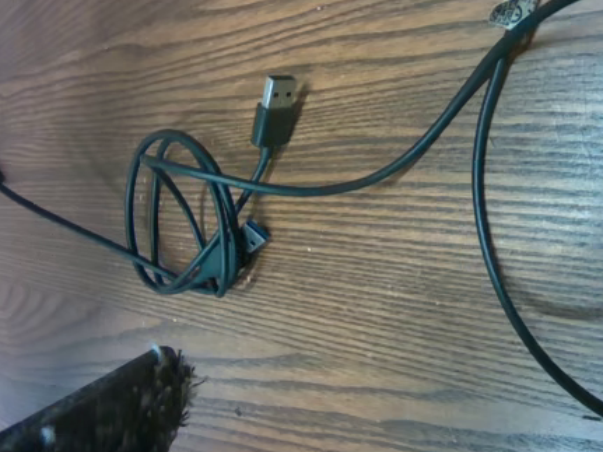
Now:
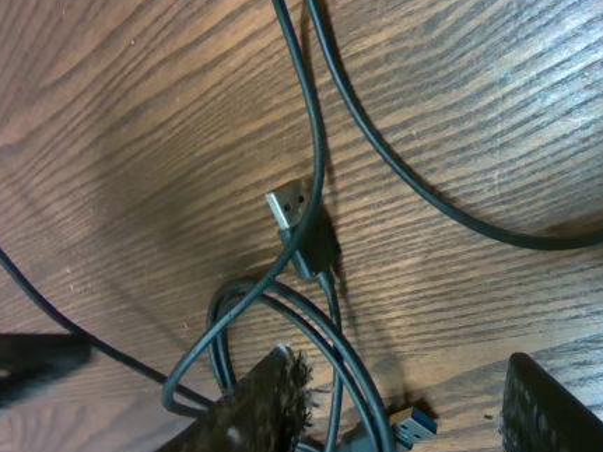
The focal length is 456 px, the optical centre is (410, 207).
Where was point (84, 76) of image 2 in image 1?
[251, 17]
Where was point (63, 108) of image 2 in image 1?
[214, 36]
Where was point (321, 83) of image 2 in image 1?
[503, 123]
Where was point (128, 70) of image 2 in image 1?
[301, 30]
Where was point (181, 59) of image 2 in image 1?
[363, 43]
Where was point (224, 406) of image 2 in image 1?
on the gripper
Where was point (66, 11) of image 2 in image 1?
out of view
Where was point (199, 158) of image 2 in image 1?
[339, 137]
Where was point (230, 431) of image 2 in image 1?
on the gripper
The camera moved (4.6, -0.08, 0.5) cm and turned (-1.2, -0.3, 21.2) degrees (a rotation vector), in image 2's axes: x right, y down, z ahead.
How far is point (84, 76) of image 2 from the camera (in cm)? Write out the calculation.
Same point in image 1: (251, 17)
Lens distortion: small
With the camera's turn undone = (251, 17) rotated by (1.2, 0.3, -21.2) degrees = (192, 77)
Shift in x = 192 - 84 = 108 px
Pixels from centre = 192 - 410 = -218 px
Depth = (focal length × move right - pixels from centre × move ahead) / shift = (456 × 4.6 - (-218) × 0.5) / 108 = (2097.6 - (-109)) / 108 = 2206.6 / 108 = 20.4 cm
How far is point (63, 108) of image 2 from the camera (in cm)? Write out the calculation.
Same point in image 1: (214, 36)
Lens distortion: small
With the camera's turn undone = (214, 36) rotated by (1.2, 0.3, -21.2) degrees = (165, 108)
Shift in x = 165 - 63 = 102 px
Pixels from centre = 165 - 410 = -245 px
Depth = (focal length × move right - pixels from centre × move ahead) / shift = (456 × 4.6 - (-245) × 0.5) / 102 = (2097.6 - (-122.5)) / 102 = 2220.1 / 102 = 21.8 cm
